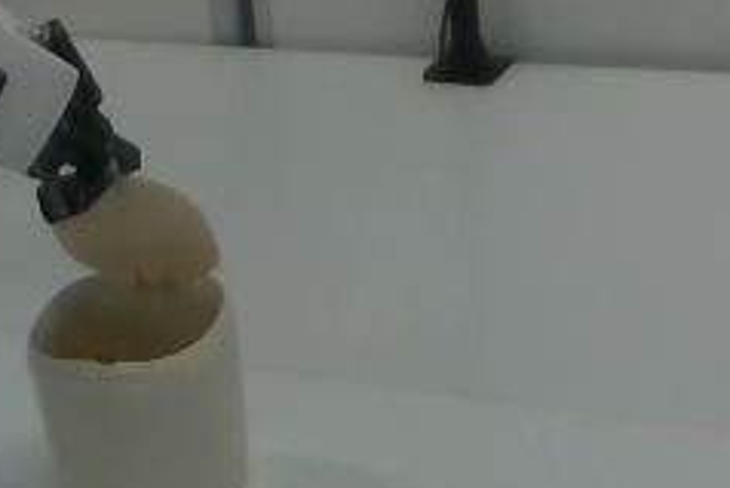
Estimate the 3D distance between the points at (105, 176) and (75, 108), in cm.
4.5
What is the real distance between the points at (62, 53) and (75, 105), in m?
0.037
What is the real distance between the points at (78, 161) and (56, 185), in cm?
6.0
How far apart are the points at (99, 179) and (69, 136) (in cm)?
3.8
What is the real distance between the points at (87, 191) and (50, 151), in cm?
3.7
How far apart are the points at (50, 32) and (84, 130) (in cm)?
6.5
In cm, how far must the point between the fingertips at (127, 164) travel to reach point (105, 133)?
4.6
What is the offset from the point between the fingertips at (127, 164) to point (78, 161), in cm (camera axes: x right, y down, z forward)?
-2.9, 0.5, -4.4
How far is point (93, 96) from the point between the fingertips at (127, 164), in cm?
5.9
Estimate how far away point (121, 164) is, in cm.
116.8
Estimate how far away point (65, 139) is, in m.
1.102
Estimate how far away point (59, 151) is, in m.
1.092
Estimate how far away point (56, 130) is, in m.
1.091
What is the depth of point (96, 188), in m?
1.118
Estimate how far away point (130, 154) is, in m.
1.173
